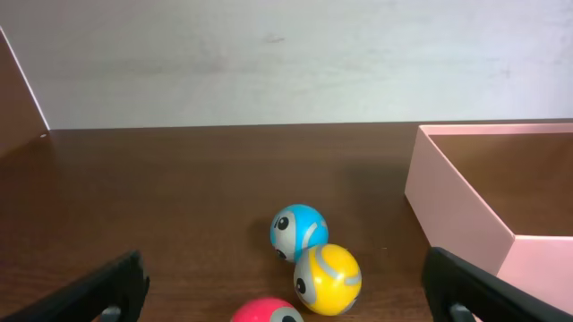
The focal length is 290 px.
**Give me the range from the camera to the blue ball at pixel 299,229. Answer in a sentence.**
Along the camera's viewing axis, the blue ball at pixel 299,229 is 27.6 cm out.

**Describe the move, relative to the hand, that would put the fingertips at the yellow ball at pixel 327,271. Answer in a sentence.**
Seen from the gripper's frame, the fingertips reach the yellow ball at pixel 327,271 by moving 3.2 cm right, 10.8 cm down and 9.9 cm forward.

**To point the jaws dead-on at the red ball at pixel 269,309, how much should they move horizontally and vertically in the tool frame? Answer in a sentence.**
To aim the arm at the red ball at pixel 269,309, jog it 1.2 cm left and 11.0 cm down.

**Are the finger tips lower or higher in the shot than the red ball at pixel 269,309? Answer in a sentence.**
In the shot, the finger tips appear higher than the red ball at pixel 269,309.

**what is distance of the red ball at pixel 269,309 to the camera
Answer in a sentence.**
The red ball at pixel 269,309 appears at a camera distance of 20.3 cm.

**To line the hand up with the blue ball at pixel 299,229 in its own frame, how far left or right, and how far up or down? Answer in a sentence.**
The in-plane displacement from the gripper axis to the blue ball at pixel 299,229 amounts to 1.2 cm right and 10.7 cm down.

